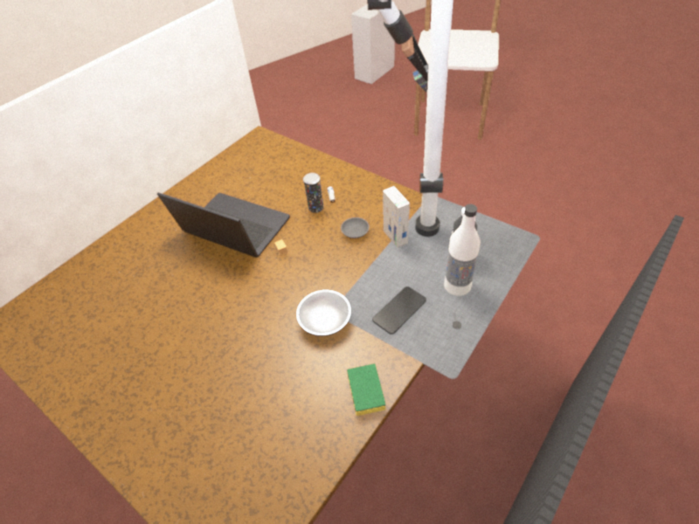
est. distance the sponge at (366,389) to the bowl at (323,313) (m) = 0.27
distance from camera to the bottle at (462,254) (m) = 1.24
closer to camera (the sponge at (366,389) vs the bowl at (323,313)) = sponge
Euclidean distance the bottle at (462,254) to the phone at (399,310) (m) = 0.24
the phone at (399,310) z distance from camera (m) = 1.34
